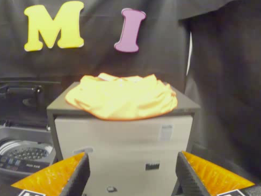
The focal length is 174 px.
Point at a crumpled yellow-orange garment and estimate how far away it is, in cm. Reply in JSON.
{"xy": [122, 96], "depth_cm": 41.6}
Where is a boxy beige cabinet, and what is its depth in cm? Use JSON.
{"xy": [125, 171], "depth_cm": 46.2}
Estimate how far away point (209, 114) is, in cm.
84.8
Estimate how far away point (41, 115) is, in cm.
66.1
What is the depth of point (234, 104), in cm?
65.5
